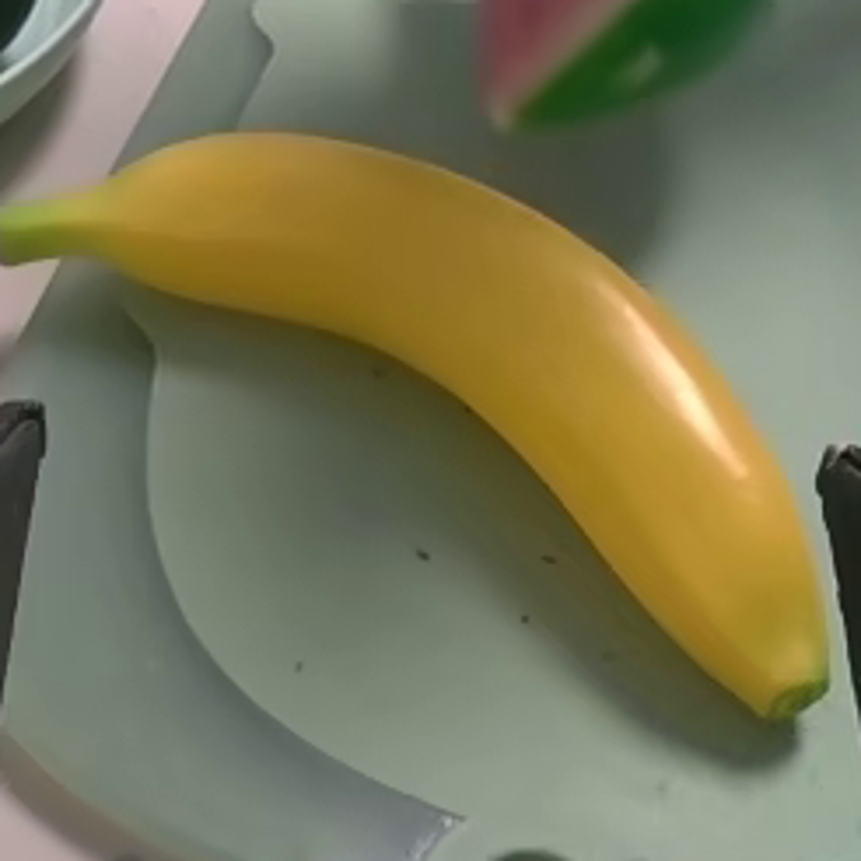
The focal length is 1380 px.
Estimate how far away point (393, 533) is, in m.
0.240
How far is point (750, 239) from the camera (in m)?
0.293
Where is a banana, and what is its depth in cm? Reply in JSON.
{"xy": [369, 246], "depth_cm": 25.1}
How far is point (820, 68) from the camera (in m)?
0.336
